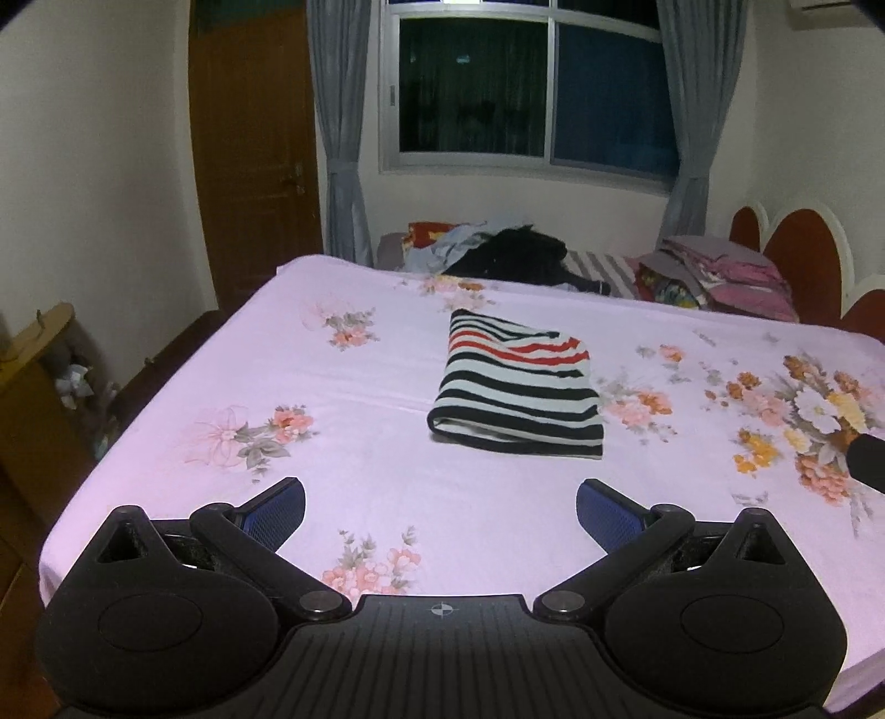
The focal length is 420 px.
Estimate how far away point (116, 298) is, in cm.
168.0
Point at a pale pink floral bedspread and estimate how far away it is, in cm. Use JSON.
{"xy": [726, 413], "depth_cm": 55.6}
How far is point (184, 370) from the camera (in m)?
0.578
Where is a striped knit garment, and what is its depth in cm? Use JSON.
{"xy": [514, 390], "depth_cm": 52.1}
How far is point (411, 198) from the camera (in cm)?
206.1
